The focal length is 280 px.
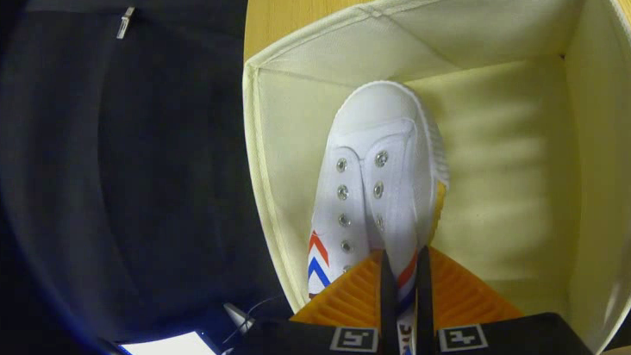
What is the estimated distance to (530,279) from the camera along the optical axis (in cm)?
21.0

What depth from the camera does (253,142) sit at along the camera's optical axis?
0.558 ft

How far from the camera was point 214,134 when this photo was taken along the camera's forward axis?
0.772 meters

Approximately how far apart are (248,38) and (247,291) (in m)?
0.770

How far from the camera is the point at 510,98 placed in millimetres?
191

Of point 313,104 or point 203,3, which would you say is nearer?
point 313,104

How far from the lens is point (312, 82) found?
189 mm

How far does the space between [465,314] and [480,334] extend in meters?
0.021

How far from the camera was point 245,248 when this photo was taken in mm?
817

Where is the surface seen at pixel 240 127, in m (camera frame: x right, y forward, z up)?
(-0.230, 0.811, 0.159)

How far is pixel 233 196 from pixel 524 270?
73.8 centimetres

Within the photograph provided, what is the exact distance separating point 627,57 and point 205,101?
0.849 meters

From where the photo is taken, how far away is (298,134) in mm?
188

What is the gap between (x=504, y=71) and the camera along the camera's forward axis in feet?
0.615

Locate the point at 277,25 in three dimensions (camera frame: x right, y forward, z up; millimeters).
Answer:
(-79, 383, 262)

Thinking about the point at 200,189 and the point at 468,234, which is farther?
the point at 200,189

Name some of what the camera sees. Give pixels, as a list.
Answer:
- open cream storage box [615, 105]
- white shoe [376, 173]
